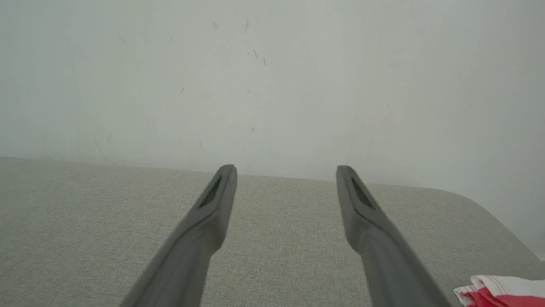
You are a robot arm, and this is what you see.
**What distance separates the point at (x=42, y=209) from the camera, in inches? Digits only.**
14.3

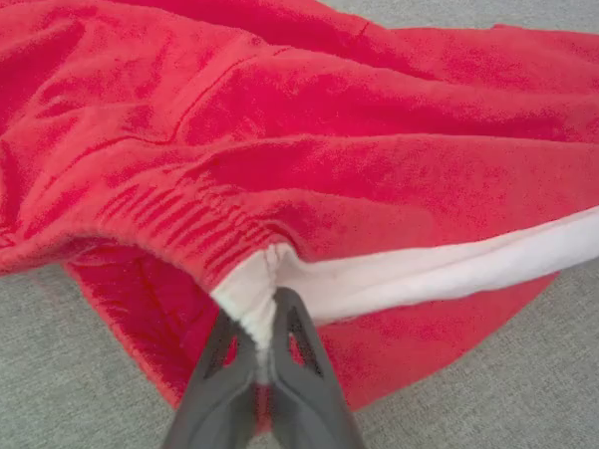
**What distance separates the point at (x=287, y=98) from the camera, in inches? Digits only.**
7.8

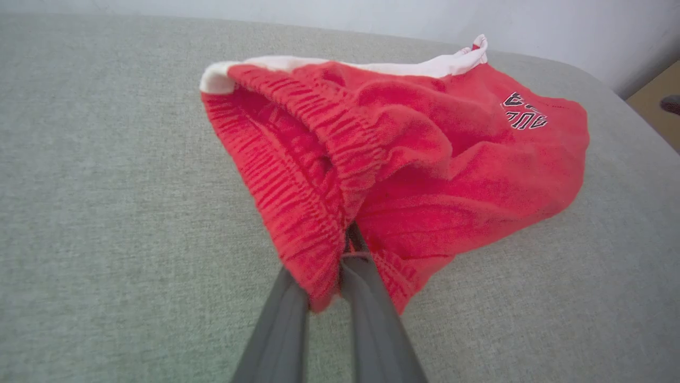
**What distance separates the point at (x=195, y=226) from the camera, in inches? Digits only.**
5.0

